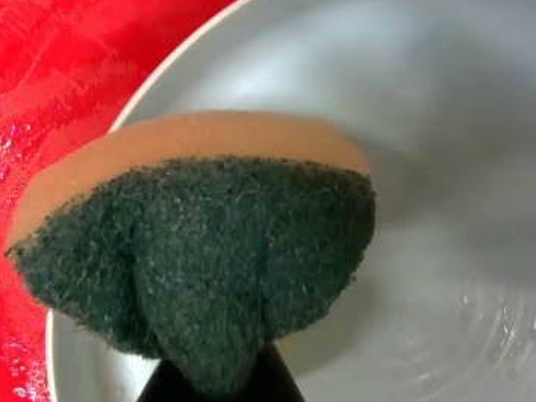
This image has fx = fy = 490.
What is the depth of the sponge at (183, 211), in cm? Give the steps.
Physical size ≈ 4.6 cm
Opposite edges: (82, 148), (330, 304)
Size in pixels = sqrt((330 - 82)^2 + (304 - 148)^2) = 293 px
Distance from the camera = focal length * physical size / size in pixels = 490 * 4.6 / 293 = 7.7 cm
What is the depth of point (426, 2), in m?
0.12
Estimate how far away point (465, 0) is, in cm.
12.0
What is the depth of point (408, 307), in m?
0.14
